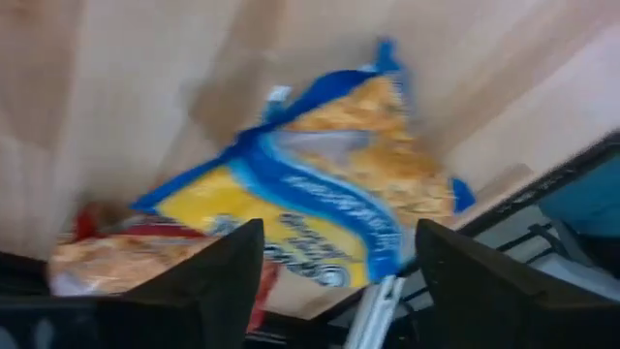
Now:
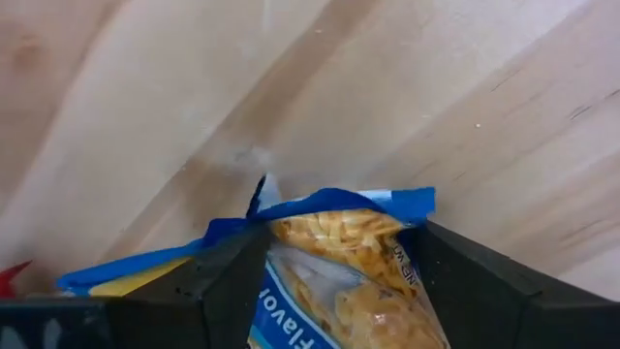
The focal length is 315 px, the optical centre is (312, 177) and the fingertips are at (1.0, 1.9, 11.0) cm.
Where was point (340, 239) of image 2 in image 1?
[345, 112]
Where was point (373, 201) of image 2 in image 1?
[366, 71]
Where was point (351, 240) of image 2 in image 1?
[354, 111]
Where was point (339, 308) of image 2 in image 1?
[353, 161]
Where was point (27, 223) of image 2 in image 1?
[81, 169]
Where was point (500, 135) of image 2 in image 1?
out of view
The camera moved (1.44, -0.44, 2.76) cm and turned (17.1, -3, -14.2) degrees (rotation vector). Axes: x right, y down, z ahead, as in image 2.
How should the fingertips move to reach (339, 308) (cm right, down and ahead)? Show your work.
Same point in image 1: (353, 161)
Lens distortion: small
Without the rotation = (353, 161) rotated by (-17.1, 3, 14.2) degrees = (362, 269)
Shift in y = 269 - 308 = -39 px
Pixels from centre = 269 - 177 = 92 px
Depth = (focal length · move down - pixels from centre · move ahead) / shift = (315 · (-0.44) - 92 · 2.76) / (-39) = (-138.6 - 253.92) / (-39) = -392.52 / (-39) = 10.1 cm
Right of the camera = (x - centre x) · depth / focal length = (339 - 312) · 10.1 / 315 = 0.9 cm
Down from the camera = (y - centre y) · depth / focal length = (308 - 177) · 10.1 / 315 = 4.2 cm
Offset = (right, down, depth) - fingertips = (0.9, 4.2, 10.1) - (1.0, 1.9, 11.0) = (-0.1, 2.3, -0.9) cm
Would closing now pinch that exact spot? no
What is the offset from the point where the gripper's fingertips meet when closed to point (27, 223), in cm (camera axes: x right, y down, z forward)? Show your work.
Same point in image 1: (81, 169)
Lens distortion: small
Without the rotation = (81, 169) rotated by (-17.1, 3, 14.2) degrees = (100, 208)
Shift in x = 100 - 27 = 73 px
Pixels from centre = 100 - 312 = -212 px
Depth = (focal length · move right - pixels from centre · move ahead) / shift = (315 · 1.44 - (-212) · 2.76) / 73 = (453.6 - (-585.12)) / 73 = 1038.72 / 73 = 14.2 cm
Right of the camera ≈ -13.1 cm
Down from the camera ≈ 2.1 cm
Offset = (right, down, depth) - fingertips = (-13.1, 2.1, 14.2) - (1.0, 1.9, 11.0) = (-14.1, 0.2, 3.2) cm
Would closing now pinch that exact spot? no
